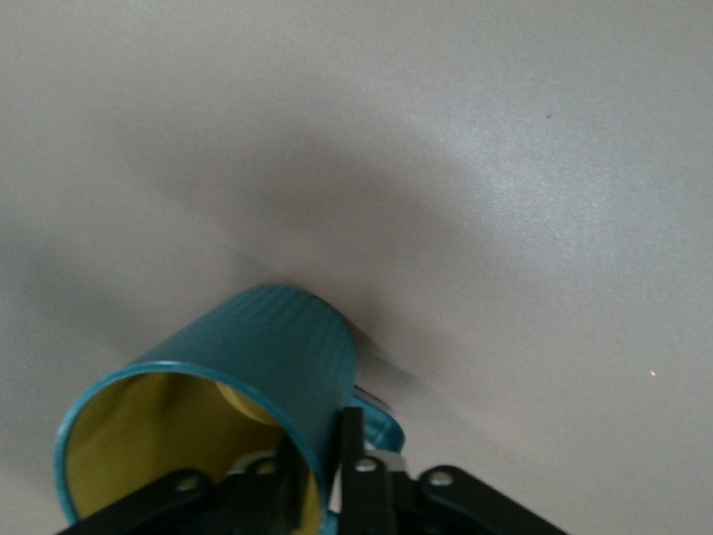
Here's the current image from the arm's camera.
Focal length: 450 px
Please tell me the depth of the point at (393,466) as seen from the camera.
12.6 centimetres.
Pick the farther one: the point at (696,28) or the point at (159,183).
The point at (159,183) is further.
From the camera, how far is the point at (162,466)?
It's 16.8 centimetres away.
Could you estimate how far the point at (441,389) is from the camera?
About 20.4 centimetres.
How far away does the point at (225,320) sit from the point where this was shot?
15.3 centimetres from the camera.
